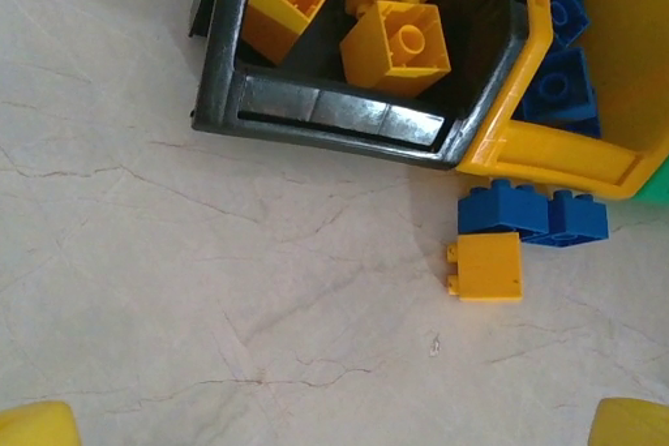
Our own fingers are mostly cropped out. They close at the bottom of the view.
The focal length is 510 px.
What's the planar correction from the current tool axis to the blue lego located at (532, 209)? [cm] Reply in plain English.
In the gripper's own frame, pointing the fingers straight at the blue lego located at (532, 209) calls for a shift of 9.9 cm to the right and 2.6 cm down.
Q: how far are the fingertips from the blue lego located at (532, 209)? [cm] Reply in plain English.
Right now, the blue lego located at (532, 209) is 19.1 cm from the gripper tips.
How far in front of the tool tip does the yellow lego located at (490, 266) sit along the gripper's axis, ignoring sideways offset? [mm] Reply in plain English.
Along the tool axis, the yellow lego located at (490, 266) sits beyond the tool tip by 143 mm.
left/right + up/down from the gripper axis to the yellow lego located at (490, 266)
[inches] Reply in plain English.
To line the gripper up with the yellow lego located at (490, 266) in its own frame, it should move 3.0 in to the right and 1.9 in down.
